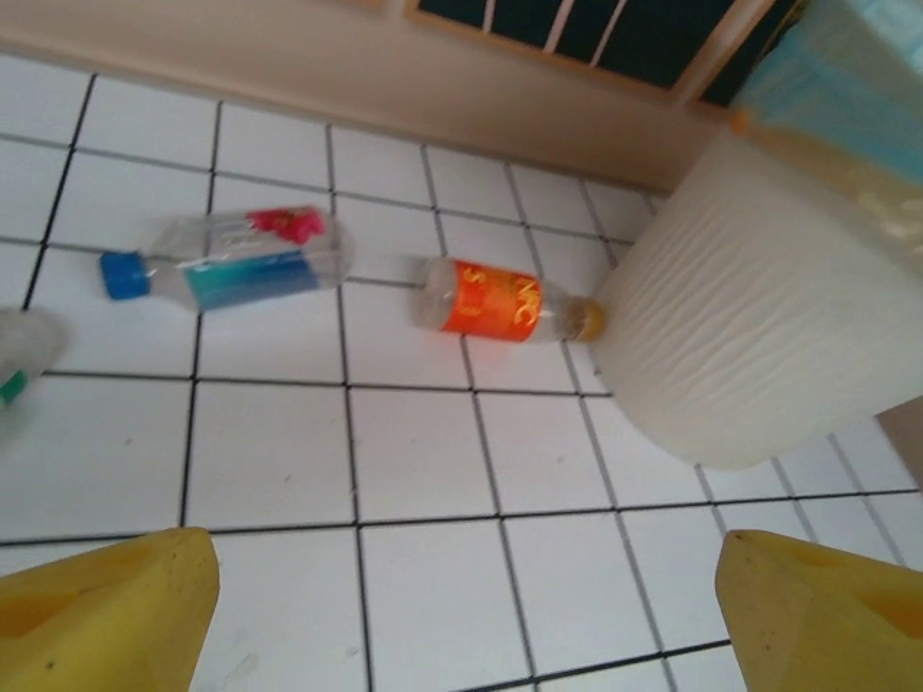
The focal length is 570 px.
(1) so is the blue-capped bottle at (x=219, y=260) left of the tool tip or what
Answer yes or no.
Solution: yes
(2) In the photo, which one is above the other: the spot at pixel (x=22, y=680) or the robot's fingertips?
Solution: the robot's fingertips
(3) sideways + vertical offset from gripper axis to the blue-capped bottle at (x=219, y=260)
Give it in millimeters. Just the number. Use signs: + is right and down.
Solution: (-163, 43)
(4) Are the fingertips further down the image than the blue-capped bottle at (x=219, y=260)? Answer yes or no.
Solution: yes
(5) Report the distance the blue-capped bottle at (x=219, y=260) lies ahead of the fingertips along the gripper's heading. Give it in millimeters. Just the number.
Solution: 297
